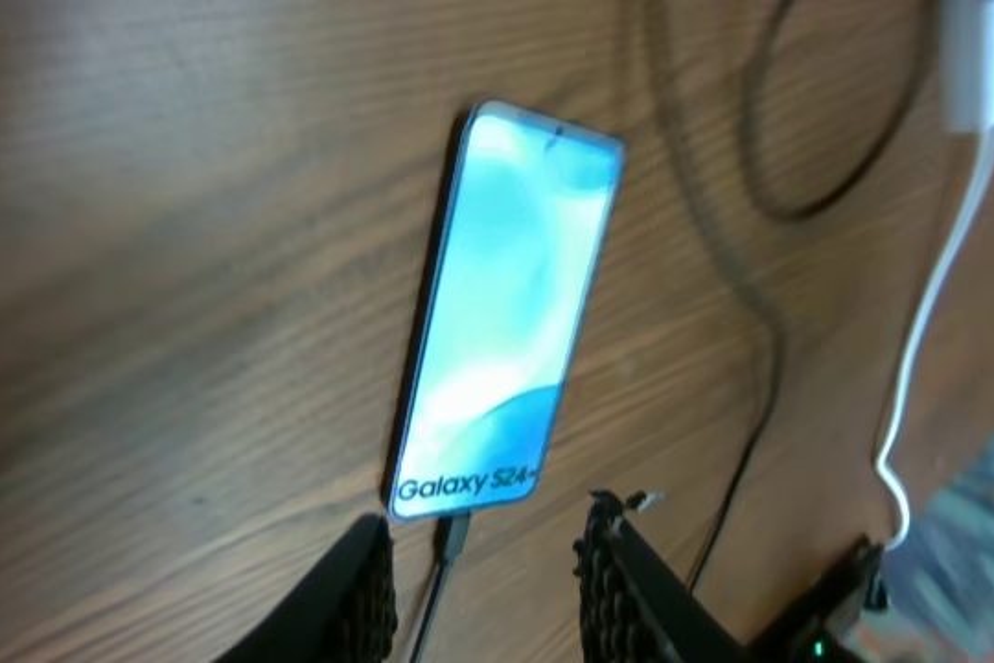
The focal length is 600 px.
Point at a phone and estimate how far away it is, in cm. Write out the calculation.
Location: (531, 185)
Edges: (444, 512), (548, 118)
Span in the image = sqrt((548 - 444)^2 + (512 - 118)^2) = 407 px
Real span: about 15.9 cm
Distance from the camera = focal length * real span / span in the image = 600 * 15.9 / 407 = 23.4 cm
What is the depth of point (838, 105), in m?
0.328
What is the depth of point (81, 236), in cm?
15.5
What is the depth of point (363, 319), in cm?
20.8
